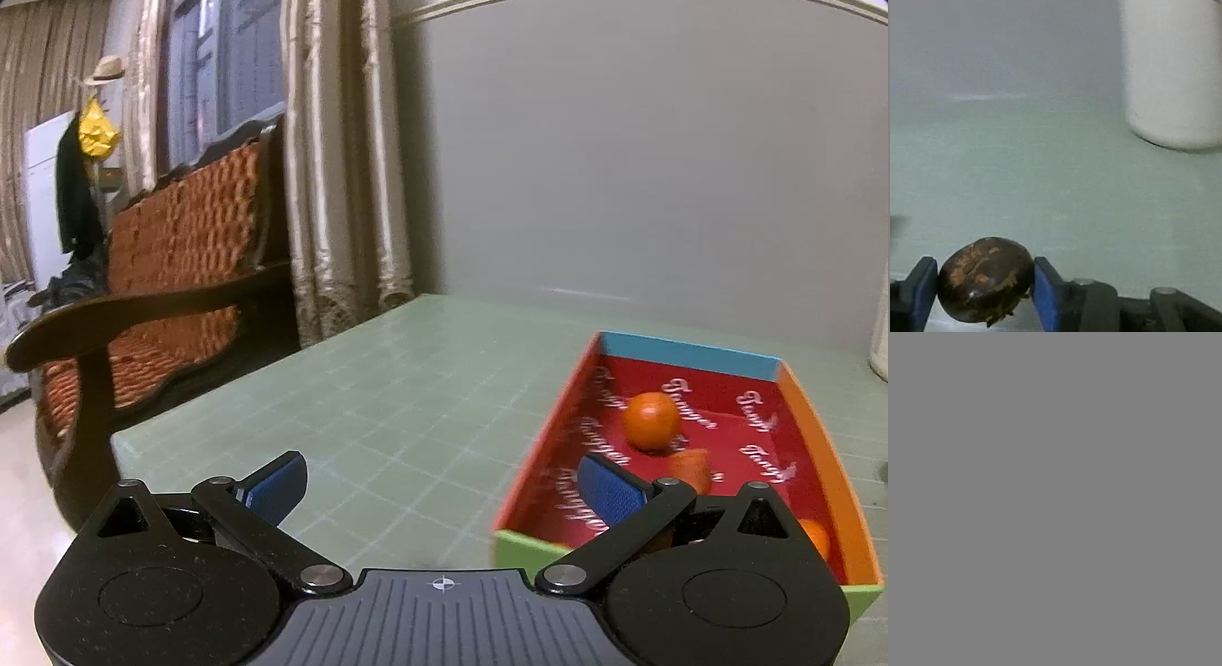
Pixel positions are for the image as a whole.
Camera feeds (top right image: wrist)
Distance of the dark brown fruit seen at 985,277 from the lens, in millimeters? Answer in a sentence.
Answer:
The z-distance from the camera to the dark brown fruit seen at 985,277 is 114 millimeters.
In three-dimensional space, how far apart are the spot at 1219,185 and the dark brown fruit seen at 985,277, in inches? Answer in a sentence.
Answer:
The straight-line distance between the spot at 1219,185 and the dark brown fruit seen at 985,277 is 9.5 inches.
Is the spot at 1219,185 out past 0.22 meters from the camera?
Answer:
Yep
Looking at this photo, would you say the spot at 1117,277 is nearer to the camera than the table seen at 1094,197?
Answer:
Yep
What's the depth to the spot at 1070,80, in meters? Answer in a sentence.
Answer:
From where the picture was taken, the spot at 1070,80 is about 0.467 meters away.
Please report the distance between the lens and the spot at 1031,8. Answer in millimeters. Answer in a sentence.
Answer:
The spot at 1031,8 lies at roughly 432 millimeters from the camera.
